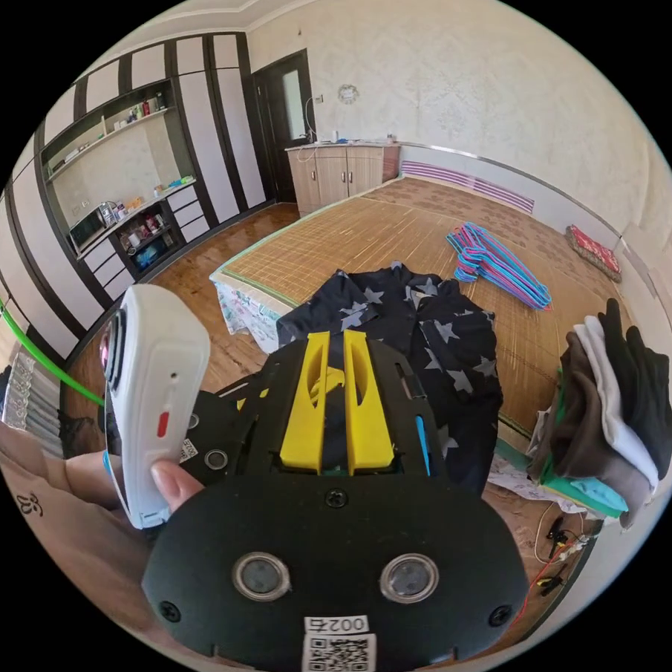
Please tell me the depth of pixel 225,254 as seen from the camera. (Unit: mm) 2059 mm
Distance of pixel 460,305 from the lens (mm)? 529 mm
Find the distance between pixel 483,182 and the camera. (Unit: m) 1.321 m
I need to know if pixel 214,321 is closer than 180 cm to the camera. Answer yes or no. yes
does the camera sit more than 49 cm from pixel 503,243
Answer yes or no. yes
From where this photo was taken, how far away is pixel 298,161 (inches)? 71.9 in
